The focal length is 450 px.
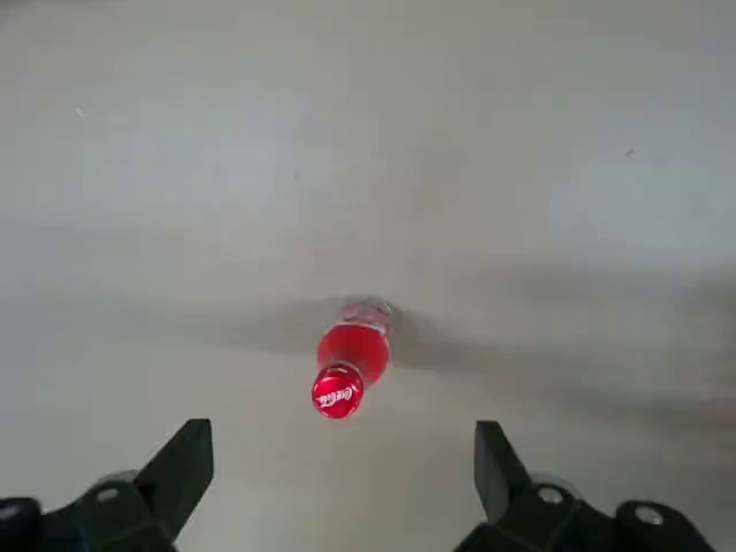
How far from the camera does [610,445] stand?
0.437 m

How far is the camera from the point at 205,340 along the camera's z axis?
0.450 m

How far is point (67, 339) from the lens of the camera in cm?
46.0

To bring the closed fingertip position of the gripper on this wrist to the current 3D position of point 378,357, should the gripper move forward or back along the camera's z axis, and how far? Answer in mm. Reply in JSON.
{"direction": "forward", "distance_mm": 158}

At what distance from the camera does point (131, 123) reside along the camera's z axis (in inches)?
16.72

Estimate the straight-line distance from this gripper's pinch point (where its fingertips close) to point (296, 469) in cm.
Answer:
34.6

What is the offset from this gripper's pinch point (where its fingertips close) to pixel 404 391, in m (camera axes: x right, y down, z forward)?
(0.042, 0.058, 0.288)

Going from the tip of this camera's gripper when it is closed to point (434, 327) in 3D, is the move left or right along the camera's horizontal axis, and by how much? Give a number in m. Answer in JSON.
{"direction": "right", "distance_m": 0.070}

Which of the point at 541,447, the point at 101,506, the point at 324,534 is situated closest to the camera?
the point at 101,506

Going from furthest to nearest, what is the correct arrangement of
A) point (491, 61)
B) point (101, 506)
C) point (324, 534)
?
point (324, 534) → point (491, 61) → point (101, 506)

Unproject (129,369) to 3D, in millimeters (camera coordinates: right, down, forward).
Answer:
(-250, 91, 460)

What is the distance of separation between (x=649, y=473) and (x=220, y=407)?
436 millimetres

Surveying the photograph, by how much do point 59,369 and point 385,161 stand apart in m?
0.402

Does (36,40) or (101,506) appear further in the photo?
(36,40)

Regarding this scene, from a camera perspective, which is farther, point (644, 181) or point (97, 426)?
point (97, 426)

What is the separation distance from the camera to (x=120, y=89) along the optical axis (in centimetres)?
42.1

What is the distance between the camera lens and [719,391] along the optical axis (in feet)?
1.387

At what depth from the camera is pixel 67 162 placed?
1.425 feet

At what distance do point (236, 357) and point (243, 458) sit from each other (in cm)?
11.0

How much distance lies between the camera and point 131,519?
0.087 meters

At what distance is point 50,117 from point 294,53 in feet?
0.815

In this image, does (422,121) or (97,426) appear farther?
(97,426)

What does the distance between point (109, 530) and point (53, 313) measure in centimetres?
46.7

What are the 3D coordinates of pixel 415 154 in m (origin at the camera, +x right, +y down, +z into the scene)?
(0.042, -0.118, 0.411)

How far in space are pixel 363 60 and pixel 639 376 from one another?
1.297 feet

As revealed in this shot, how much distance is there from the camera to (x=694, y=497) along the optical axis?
0.439m

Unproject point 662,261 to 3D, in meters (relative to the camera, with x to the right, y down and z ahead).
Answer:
(0.271, -0.019, 0.410)
